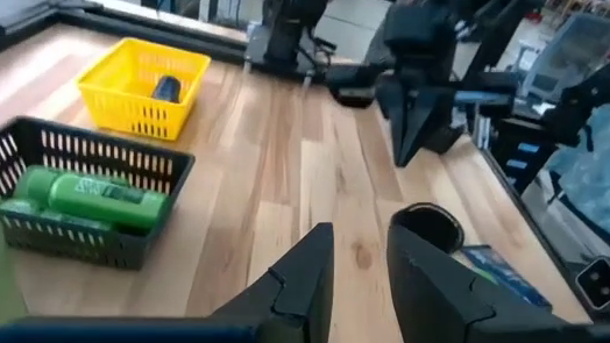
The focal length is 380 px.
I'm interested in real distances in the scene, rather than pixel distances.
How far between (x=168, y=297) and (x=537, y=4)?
41.6 centimetres

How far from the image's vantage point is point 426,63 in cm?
36.2

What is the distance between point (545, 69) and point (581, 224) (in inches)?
55.76

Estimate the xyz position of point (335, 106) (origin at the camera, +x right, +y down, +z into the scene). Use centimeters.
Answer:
(5.4, -11.1, 64.6)

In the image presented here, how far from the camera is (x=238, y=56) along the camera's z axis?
0.679 meters

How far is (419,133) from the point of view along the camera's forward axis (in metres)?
0.358

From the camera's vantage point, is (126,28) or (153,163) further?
(126,28)

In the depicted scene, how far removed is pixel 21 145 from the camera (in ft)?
1.121

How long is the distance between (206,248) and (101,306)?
0.300ft

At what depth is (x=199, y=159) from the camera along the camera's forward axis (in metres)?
0.440

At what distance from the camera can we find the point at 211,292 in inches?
11.89

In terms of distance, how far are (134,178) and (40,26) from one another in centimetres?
41.5

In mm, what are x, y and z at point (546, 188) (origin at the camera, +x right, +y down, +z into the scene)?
(1696, 122, 2534)

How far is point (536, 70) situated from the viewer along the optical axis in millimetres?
2962

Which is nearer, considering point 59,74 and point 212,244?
point 212,244

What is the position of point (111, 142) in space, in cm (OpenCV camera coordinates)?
(-17.4, -2.6, 34.8)

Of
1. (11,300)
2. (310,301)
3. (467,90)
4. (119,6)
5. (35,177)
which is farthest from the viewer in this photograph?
(119,6)

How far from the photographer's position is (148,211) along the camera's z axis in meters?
0.303

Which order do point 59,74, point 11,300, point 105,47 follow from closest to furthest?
point 11,300
point 59,74
point 105,47

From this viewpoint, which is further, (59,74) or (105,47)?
(105,47)

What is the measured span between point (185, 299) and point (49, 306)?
0.089 meters

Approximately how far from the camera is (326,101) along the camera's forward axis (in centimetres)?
65.4

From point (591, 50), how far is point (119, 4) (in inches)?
136.30
